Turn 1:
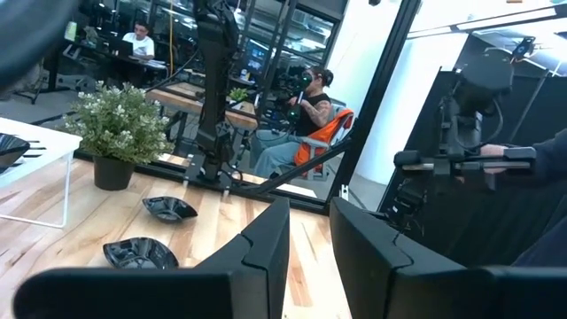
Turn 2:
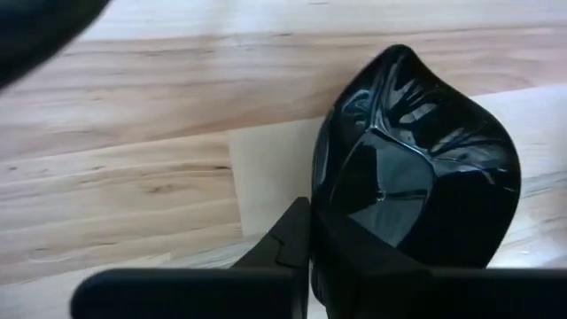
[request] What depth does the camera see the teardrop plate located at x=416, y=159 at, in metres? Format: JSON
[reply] {"result_m": 0.11}
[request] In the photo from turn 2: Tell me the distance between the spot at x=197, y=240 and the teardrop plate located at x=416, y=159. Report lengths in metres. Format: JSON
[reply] {"result_m": 0.09}
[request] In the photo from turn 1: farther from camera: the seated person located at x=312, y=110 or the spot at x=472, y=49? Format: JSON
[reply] {"result": "spot at x=472, y=49"}
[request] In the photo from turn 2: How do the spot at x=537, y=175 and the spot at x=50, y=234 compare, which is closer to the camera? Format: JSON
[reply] {"result": "spot at x=50, y=234"}
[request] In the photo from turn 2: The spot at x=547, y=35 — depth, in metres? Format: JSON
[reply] {"result_m": 0.13}
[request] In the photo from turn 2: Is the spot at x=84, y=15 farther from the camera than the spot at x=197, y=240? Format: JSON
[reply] {"result": false}
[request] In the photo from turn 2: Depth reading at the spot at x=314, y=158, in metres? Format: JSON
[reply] {"result_m": 0.11}
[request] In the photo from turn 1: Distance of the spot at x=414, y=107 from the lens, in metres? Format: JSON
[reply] {"result_m": 3.65}
